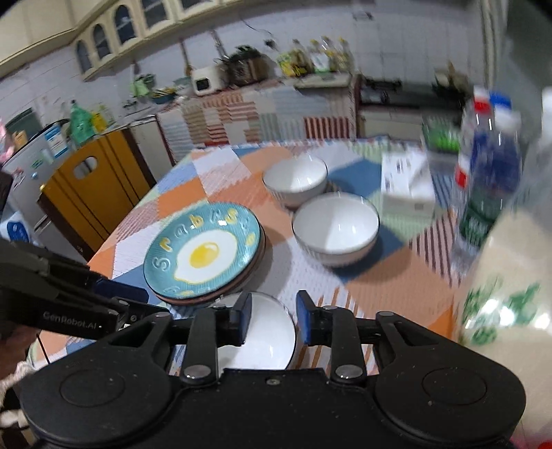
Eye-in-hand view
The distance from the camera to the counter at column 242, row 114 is 4.7 feet.
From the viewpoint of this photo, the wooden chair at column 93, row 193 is 2.3 feet away.
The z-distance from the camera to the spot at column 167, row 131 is 5.5 feet.
